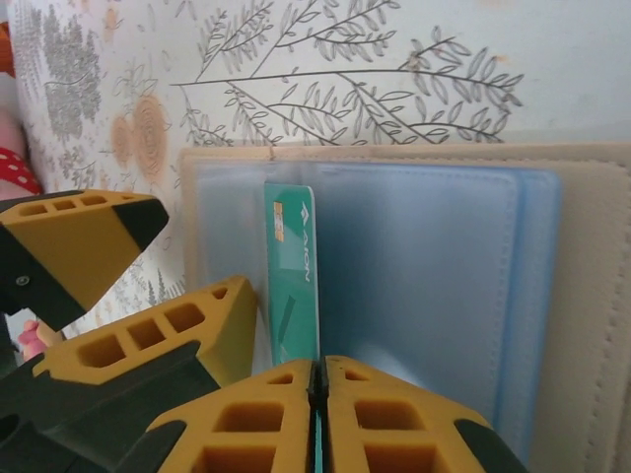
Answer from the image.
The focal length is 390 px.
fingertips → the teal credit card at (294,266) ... 3 cm
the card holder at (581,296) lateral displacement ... right by 5 cm
